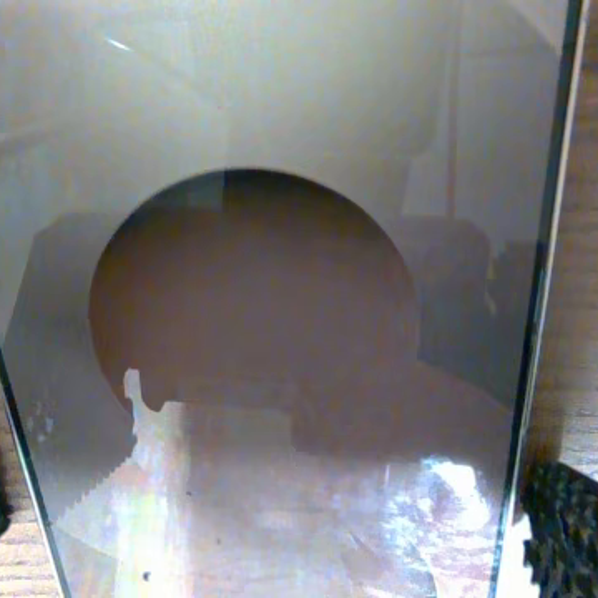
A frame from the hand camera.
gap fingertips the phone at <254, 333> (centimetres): 3
